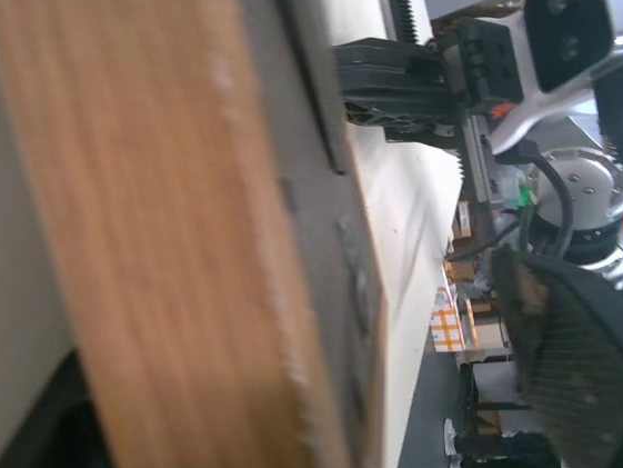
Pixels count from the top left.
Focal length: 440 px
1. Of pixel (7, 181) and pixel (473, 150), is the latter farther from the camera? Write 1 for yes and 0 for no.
1
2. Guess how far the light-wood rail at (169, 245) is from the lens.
The light-wood rail at (169, 245) appears at a camera distance of 2.0 in.
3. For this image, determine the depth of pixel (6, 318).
The distance from the camera to pixel (6, 318) comes out to 2.5 in.
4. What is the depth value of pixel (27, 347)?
The distance from the camera to pixel (27, 347) comes out to 2.6 in.
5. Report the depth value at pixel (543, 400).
The depth of pixel (543, 400) is 3.1 in.
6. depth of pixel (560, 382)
Seen from the camera, pixel (560, 382) lies at a depth of 2.9 in.
